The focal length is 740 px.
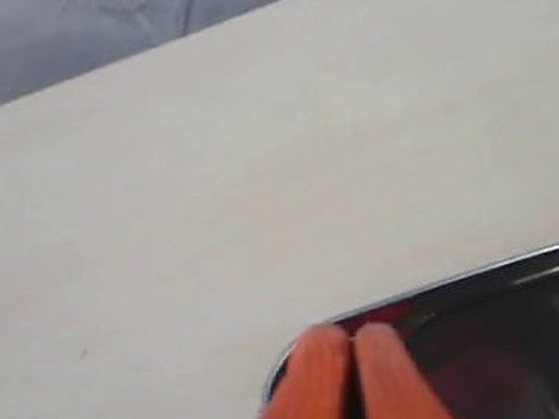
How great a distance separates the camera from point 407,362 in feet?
0.329

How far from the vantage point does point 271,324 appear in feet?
1.328

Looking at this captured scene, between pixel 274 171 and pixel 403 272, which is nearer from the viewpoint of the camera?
pixel 403 272

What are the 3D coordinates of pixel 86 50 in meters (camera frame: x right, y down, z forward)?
(-0.172, -0.143, 0.681)

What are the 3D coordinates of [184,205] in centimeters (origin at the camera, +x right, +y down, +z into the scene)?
(-6.0, -0.3, 48.1)

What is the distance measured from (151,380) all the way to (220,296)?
0.059m

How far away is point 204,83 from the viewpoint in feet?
1.857

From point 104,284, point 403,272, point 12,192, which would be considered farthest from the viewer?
point 12,192

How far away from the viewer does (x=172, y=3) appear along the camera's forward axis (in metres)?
0.674

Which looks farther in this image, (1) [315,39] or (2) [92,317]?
(1) [315,39]

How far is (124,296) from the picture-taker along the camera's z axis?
1.450ft

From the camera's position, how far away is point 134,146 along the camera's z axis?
0.532 meters

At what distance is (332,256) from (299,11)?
0.860ft

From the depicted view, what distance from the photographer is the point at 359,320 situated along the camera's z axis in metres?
0.308

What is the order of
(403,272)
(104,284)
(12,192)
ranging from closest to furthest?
(403,272) → (104,284) → (12,192)

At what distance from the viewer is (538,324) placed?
310 mm

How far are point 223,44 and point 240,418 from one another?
12.77 inches

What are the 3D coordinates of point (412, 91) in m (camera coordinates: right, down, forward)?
(0.092, -0.083, 0.509)

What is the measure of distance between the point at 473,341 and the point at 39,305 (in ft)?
0.856

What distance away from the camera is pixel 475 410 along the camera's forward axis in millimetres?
321

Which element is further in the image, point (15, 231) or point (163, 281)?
point (15, 231)

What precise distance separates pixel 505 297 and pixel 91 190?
0.997ft

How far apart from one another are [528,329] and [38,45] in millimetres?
509
